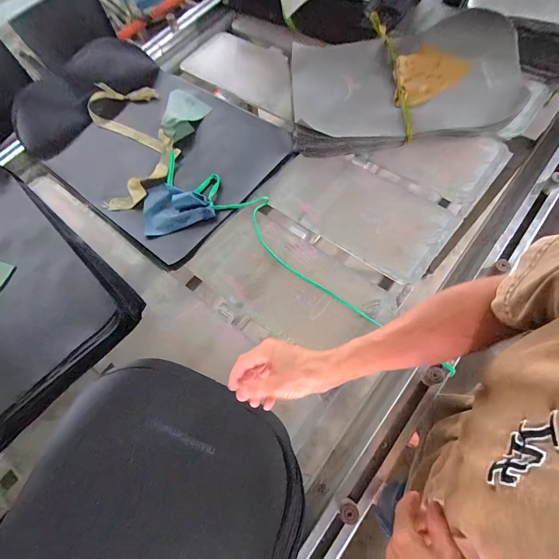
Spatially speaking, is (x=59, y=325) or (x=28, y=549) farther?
(x=59, y=325)

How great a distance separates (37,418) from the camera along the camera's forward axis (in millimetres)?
526

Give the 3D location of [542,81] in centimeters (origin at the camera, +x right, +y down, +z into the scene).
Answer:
(57.4, -43.0, 68.6)

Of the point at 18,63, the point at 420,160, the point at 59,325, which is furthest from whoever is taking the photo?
the point at 18,63

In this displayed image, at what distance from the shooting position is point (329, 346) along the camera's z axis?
545mm

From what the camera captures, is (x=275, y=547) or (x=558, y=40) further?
(x=558, y=40)

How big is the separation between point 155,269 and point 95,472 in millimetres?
355

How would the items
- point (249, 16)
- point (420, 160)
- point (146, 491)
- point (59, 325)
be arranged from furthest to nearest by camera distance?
1. point (249, 16)
2. point (420, 160)
3. point (59, 325)
4. point (146, 491)

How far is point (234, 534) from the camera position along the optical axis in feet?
1.20

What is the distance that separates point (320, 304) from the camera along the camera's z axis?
0.56 meters

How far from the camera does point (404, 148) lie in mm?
664

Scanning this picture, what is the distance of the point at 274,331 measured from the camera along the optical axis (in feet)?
1.82

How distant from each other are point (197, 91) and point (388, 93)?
49.9 cm

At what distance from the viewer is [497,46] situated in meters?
0.67

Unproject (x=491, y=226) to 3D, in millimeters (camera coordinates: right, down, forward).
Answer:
(393, -96, 573)

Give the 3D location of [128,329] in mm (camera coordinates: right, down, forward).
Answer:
(-275, 92, 559)

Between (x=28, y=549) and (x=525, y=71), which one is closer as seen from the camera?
(x=28, y=549)

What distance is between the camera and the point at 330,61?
0.78 metres

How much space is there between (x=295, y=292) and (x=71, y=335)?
0.40 metres

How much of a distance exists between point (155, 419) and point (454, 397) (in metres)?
0.50

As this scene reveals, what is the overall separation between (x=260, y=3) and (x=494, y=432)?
119.6 cm

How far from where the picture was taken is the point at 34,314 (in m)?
0.56

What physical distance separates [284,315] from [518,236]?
43.9 centimetres
